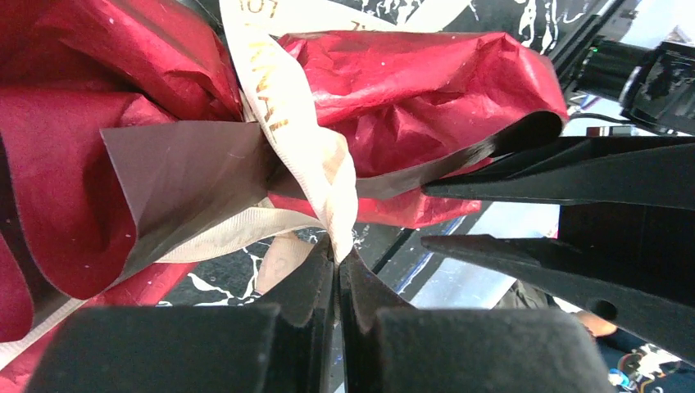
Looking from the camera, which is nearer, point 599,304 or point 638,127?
point 599,304

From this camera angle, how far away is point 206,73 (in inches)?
4.65

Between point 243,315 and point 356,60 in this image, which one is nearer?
point 243,315

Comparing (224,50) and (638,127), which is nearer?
(224,50)

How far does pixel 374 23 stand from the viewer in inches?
8.68

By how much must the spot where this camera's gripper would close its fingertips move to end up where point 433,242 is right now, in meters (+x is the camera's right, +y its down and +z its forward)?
(0.050, 0.004, 0.031)

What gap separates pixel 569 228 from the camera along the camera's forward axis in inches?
7.21

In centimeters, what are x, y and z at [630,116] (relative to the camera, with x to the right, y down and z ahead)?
(32.7, -9.4, 39.5)

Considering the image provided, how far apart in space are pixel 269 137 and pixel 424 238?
0.102 m

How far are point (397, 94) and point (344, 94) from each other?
0.087 feet

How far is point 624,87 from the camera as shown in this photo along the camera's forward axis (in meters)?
0.397

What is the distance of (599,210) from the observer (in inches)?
6.53

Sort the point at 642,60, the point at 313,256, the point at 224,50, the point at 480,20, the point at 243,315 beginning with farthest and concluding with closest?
the point at 642,60 > the point at 480,20 > the point at 224,50 > the point at 313,256 > the point at 243,315

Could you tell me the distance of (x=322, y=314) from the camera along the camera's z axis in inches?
2.95

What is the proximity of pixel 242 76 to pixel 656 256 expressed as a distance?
0.176 meters

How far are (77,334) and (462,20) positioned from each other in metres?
0.305

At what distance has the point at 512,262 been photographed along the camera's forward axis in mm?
156

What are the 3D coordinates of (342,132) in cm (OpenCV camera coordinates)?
(0.1, -3.2, 16.7)

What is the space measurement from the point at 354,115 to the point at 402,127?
0.024m

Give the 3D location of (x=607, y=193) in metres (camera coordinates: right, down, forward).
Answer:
(0.100, -0.002, 0.131)

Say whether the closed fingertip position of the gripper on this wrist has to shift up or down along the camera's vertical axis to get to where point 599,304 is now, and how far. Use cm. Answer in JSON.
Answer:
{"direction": "down", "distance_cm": 2.4}

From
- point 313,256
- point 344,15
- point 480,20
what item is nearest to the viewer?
point 313,256

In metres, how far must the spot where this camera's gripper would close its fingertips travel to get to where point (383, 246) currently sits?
0.230

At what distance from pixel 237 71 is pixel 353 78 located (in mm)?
49

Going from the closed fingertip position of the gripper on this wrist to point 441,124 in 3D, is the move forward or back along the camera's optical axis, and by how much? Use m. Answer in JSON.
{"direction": "forward", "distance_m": 0.022}

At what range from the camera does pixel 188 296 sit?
0.243m

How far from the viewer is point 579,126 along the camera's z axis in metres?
0.507
